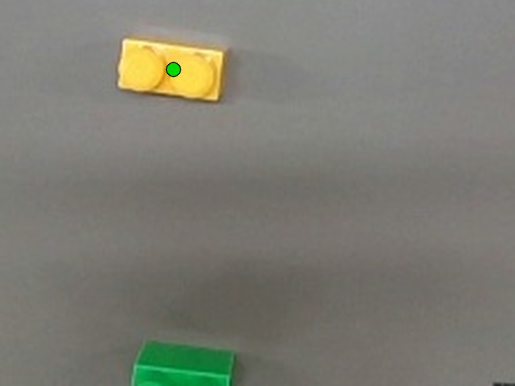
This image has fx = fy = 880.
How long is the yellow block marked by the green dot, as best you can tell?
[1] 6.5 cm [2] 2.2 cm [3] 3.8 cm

1

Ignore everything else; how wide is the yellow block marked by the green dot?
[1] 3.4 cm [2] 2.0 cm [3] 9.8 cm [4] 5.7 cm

1

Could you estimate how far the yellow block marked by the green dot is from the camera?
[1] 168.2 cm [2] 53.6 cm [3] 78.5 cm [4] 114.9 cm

2

